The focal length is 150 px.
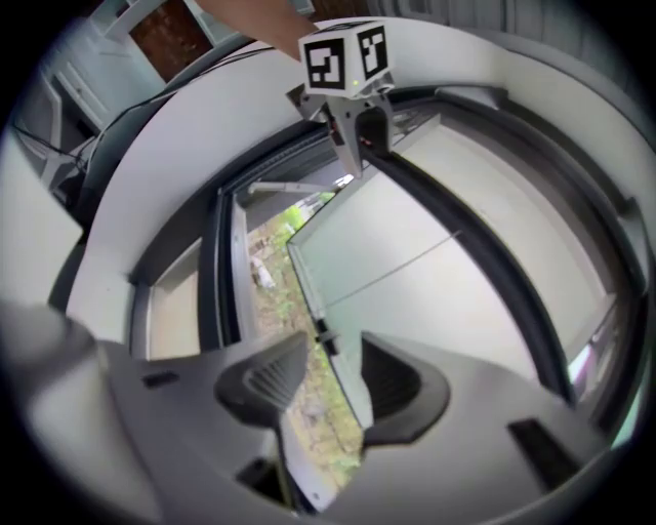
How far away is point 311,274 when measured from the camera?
22.30 inches

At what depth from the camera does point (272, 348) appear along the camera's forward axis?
0.076 m

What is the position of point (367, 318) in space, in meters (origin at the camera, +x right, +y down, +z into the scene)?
(0.102, 0.170, 0.417)

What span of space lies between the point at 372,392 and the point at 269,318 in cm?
168.8

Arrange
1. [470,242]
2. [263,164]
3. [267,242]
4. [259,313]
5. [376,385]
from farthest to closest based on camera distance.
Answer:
1. [267,242]
2. [259,313]
3. [263,164]
4. [470,242]
5. [376,385]

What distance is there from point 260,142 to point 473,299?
685mm

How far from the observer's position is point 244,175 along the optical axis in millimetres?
347

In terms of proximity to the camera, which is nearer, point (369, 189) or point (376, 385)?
point (376, 385)

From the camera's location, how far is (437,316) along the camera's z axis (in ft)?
1.051

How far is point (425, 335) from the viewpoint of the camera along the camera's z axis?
323 mm

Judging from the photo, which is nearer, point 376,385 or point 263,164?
point 376,385

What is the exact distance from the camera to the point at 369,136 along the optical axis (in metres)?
0.214

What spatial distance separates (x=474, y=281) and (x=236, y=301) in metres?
0.493

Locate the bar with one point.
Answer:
[483, 245]

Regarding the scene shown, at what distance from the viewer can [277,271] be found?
6.264 feet

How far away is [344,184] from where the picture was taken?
20.20 inches

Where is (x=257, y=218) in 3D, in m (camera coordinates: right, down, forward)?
(-0.288, -0.156, 0.560)

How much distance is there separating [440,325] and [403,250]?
0.216 meters
